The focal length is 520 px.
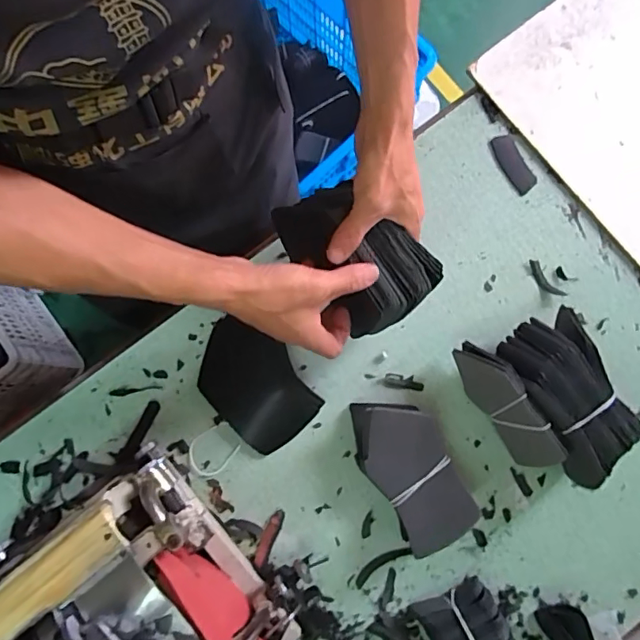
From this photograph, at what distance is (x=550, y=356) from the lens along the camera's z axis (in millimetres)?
478

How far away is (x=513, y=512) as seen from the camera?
525mm

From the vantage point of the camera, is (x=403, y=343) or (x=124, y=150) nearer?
(x=124, y=150)

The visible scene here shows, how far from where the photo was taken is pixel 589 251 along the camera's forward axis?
55.8 centimetres

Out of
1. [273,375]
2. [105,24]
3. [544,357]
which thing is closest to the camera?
[105,24]

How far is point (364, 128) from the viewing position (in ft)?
1.383

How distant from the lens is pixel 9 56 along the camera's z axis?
26.2 centimetres

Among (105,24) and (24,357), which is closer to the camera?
(105,24)

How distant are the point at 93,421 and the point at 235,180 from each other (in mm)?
292

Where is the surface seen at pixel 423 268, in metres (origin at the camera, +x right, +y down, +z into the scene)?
(0.091, -0.046, 0.457)

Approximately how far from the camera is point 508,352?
0.505 metres

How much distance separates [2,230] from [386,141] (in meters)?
0.282

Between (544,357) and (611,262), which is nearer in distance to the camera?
(544,357)

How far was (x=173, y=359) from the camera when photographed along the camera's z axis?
1.797 ft

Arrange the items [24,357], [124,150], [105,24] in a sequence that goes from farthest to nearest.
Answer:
[24,357], [124,150], [105,24]

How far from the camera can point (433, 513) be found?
48.8 cm

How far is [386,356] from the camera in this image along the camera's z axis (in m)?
0.545

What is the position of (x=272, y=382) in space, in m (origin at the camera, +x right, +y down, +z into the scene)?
(-0.049, 0.064, 0.528)

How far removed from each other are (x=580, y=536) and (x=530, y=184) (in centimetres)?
37.1

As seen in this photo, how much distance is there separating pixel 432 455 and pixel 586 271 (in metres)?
0.259

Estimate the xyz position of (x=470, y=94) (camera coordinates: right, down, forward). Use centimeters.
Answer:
(16.9, -25.2, 57.7)

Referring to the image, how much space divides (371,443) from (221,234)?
11.34 inches

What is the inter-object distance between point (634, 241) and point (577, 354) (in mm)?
173
